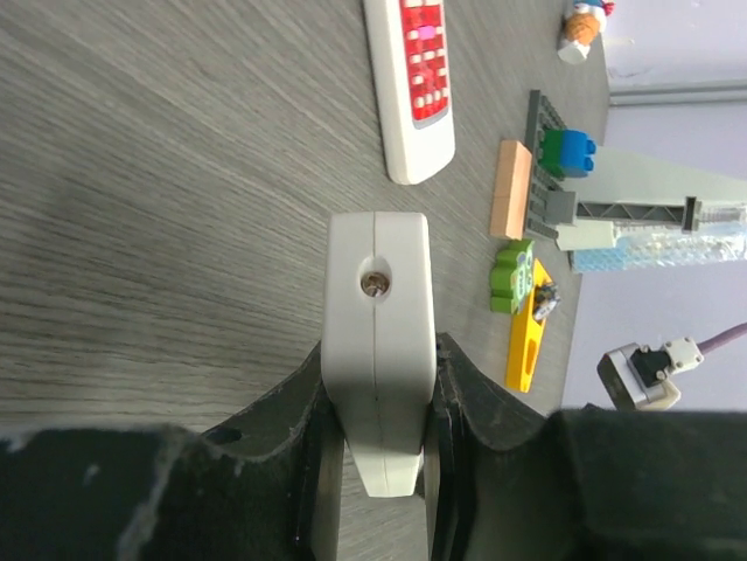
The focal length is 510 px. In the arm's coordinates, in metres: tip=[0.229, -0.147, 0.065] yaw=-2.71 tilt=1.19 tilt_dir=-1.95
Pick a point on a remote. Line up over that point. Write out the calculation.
Remote: pixel (396, 34)
Going straight down, the gripper lands at: (241, 318)
Offset right in the picture ≈ 0.080 m
Offset up in the picture ≈ 0.111 m
Picture right, in the arm's axes = (cos(yaw), sin(yaw)) = (cos(-2.71), sin(-2.71)) = (-0.908, -0.418)
Picture up, in the arm's axes = (-sin(yaw), cos(yaw)) = (0.418, -0.908)
Move = offset right × picture right + offset up × picture up = 0.080 × (-0.908, -0.418) + 0.111 × (0.418, -0.908) = (-0.026, -0.134) m
Goal = tip + move = (0.229, -0.147) + (-0.026, -0.134) = (0.203, -0.281) m
Length of the move = √((-0.026)² + (-0.134)²) = 0.136 m
Lined up already (within 0.02 m)? 0.136 ≥ 0.02, so no
